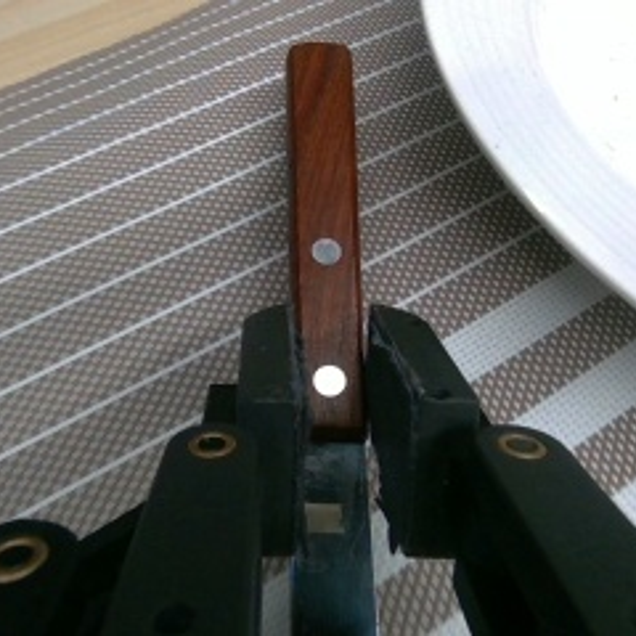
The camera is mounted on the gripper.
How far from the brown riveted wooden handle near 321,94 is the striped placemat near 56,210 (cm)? 7.1 centimetres.
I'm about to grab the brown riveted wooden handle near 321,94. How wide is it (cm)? 1.1 centimetres.
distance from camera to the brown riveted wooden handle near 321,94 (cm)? 11.4 centimetres.
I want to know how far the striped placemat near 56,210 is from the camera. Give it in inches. 5.6 inches.
